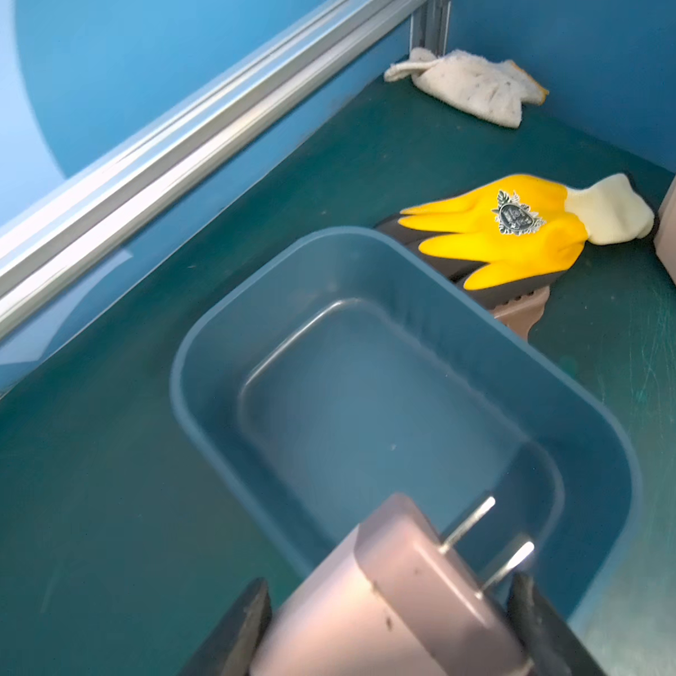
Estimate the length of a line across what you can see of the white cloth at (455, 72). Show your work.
Actual size: about 14.2 cm
Edge pixels: (409, 54), (532, 104)
Apparent size = sqrt((532 - 409)^2 + (104 - 54)^2) = 133 px
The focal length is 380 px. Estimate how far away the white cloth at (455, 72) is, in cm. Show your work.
Depth = focal length * actual size / apparent size = 380 * 14.2 / 133 = 40.6 cm
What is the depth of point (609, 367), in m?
0.27
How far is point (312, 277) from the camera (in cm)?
26.8
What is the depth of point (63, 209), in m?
0.24
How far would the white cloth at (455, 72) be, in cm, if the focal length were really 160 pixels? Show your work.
Depth = focal length * actual size / apparent size = 160 * 14.2 / 133 = 17.1 cm
